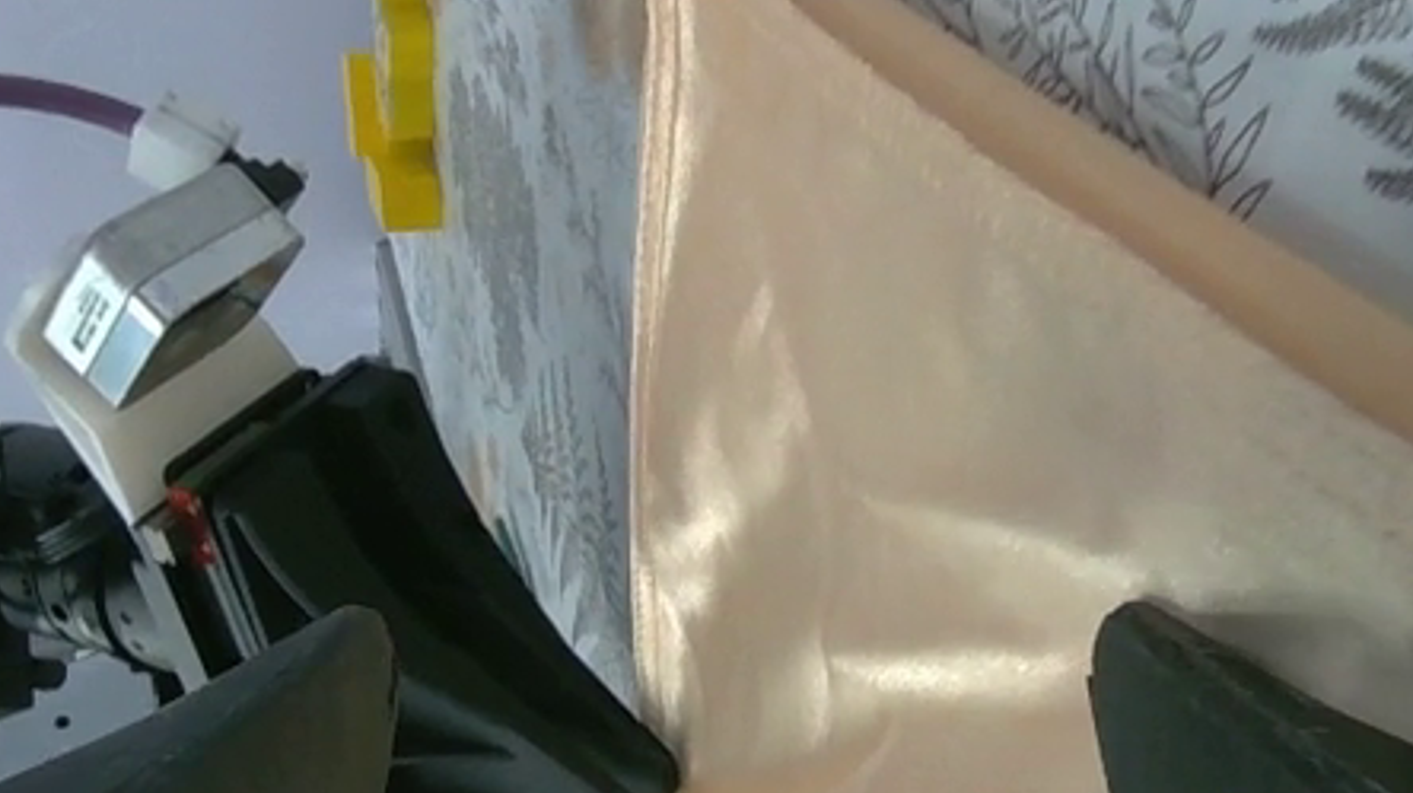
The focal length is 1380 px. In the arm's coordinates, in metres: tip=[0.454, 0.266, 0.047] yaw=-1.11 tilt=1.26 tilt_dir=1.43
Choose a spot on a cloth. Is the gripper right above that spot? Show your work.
Cloth: at (988, 421)
Going straight down, the gripper lands at: (1049, 570)
Error right in the picture: about -0.014 m
Error up in the picture: about 0.015 m
Picture right, in the arm's axes = (cos(yaw), sin(yaw)) = (cos(-1.11), sin(-1.11)) = (0.445, -0.896)
Picture up, in the arm's axes = (-sin(yaw), cos(yaw)) = (0.896, 0.445)
Move = error right * picture right + error up * picture up = -0.014 * (0.445, -0.896) + 0.015 * (0.896, 0.445) = (0.007, 0.019) m
Goal = tip + move = (0.454, 0.266) + (0.007, 0.019) = (0.461, 0.285) m
Length of the move = sqrt(0.007^2 + 0.019^2) = 0.02025 m
Lined up (within 0.02 m)? 0.02025 >= 0.02, so no
